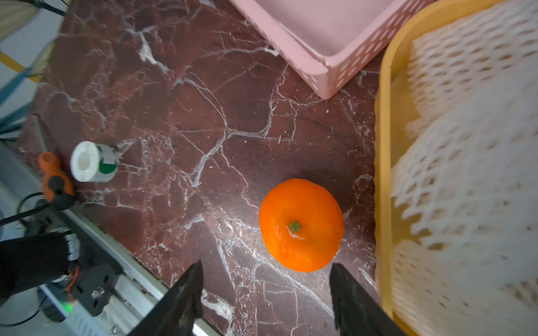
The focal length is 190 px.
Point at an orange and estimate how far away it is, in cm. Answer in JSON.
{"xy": [301, 217], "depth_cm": 15.5}
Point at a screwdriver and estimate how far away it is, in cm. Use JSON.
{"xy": [57, 184], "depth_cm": 28.1}
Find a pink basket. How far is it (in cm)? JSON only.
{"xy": [327, 36], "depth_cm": 20.8}
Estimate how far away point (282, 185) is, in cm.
17.4
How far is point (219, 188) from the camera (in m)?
0.233
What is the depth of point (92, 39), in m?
0.321
